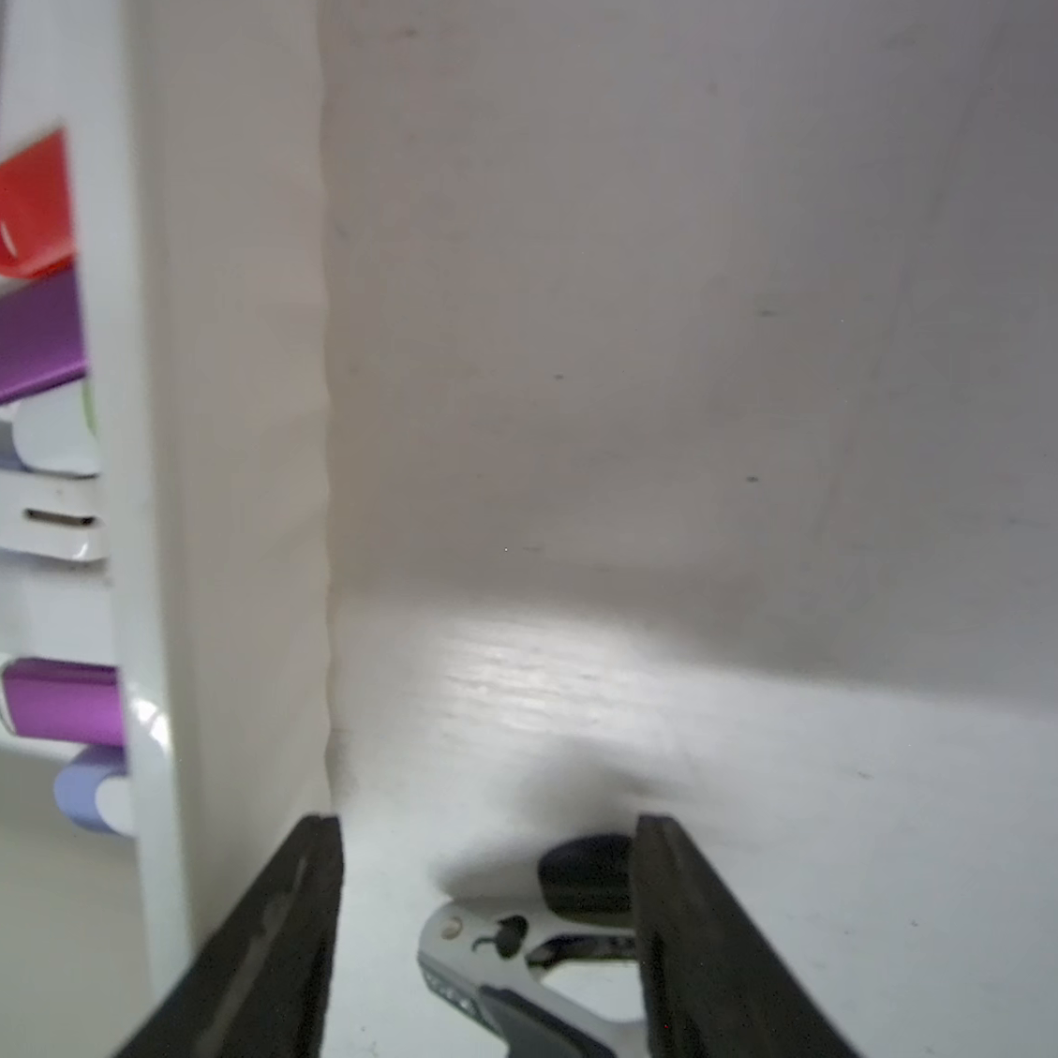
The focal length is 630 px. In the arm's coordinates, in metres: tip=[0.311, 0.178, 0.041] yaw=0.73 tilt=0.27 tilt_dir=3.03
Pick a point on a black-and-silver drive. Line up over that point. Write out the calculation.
Black-and-silver drive: at (585, 875)
Spot straight below the gripper: (501, 715)
Gap right in the image ≈ 0.019 m
Gap up in the image ≈ -0.030 m
Image right, in the arm's axes = (cos(yaw), sin(yaw)) = (cos(0.73), sin(0.73)) = (0.745, 0.667)
Image up, in the arm's axes = (-sin(yaw), cos(yaw)) = (-0.667, 0.745)
Move = gap right × image right + gap up × image up = 0.019 × (0.745, 0.667) + (-0.030) × (-0.667, 0.745) = (0.034, -0.010) m
Goal = tip + move = (0.311, 0.178) + (0.034, -0.010) = (0.345, 0.168) m
Length of the move = √(0.034² + (-0.010)²) = 0.035 m
Lined up to begin with (within 0.02 m)? 0.035 ≥ 0.02, so no
